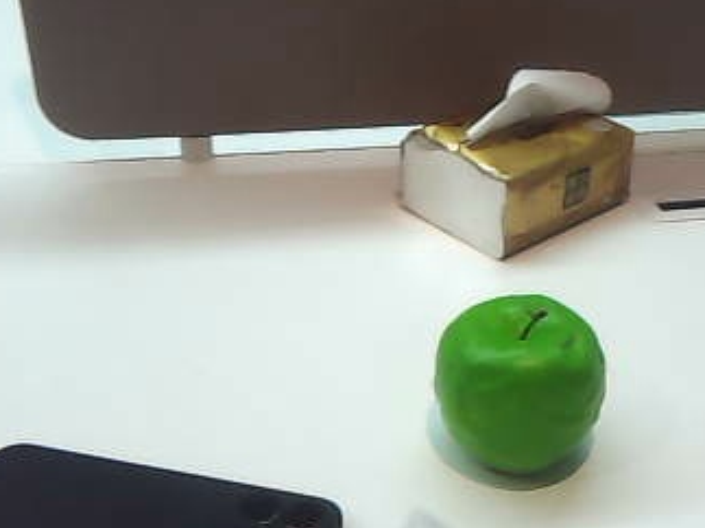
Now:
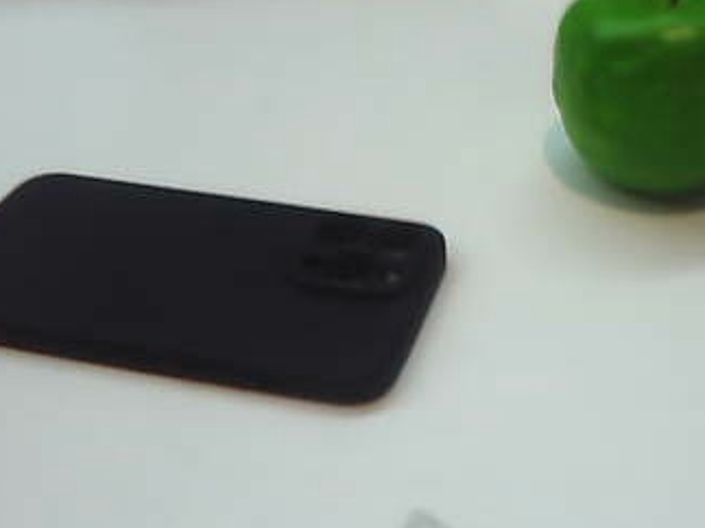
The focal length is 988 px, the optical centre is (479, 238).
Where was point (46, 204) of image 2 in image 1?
[16, 476]
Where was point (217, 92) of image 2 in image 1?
[158, 358]
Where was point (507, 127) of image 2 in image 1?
[398, 402]
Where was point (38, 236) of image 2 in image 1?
[9, 506]
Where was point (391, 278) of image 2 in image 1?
out of view
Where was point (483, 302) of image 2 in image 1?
out of view
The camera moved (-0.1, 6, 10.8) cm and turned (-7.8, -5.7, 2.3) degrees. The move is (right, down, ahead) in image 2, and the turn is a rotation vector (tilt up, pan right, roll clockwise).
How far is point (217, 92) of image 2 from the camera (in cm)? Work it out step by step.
Match in image 1: (158, 358)
Lens distortion: small
Corrected for the turn = (158, 358) rotated by (7.8, 5.7, -2.3) degrees = (268, 232)
Disparity in y = 232 − 92 = 140 px
Pixels from centre = 232 − 238 = -6 px
Depth = (focal length × move down − pixels from centre × move ahead) / disparity = (988 × 6 − (-6) × 10.8) / 140 = (5928 − (-64.8)) / 140 = 5992.8 / 140 = 42.8 cm
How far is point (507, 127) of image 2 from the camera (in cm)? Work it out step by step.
Match in image 1: (398, 402)
Lens distortion: small
Corrected for the turn = (398, 402) rotated by (7.8, 5.7, -2.3) degrees = (501, 267)
Disparity in y = 267 − 127 = 140 px
Pixels from centre = 267 − 238 = 29 px
Depth = (focal length × move down − pixels from centre × move ahead) / disparity = (988 × 6 − 29 × 10.8) / 140 = (5928 − 313.2) / 140 = 5614.8 / 140 = 40.1 cm
